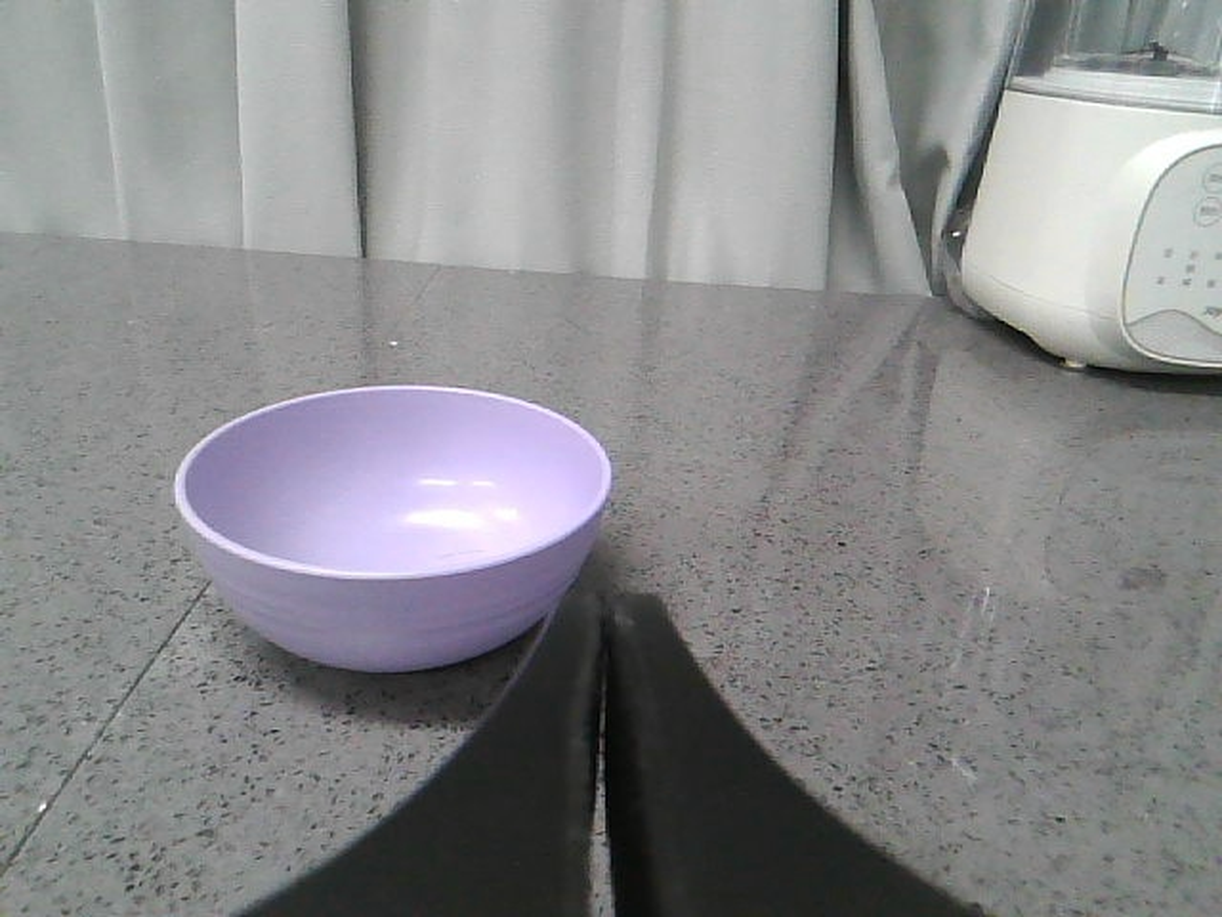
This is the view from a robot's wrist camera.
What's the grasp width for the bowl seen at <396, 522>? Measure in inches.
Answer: 4.4 in
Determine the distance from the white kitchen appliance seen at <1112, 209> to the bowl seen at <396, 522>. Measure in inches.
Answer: About 18.1 in apart.
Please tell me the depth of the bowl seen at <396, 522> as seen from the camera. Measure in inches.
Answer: Around 13.6 in.
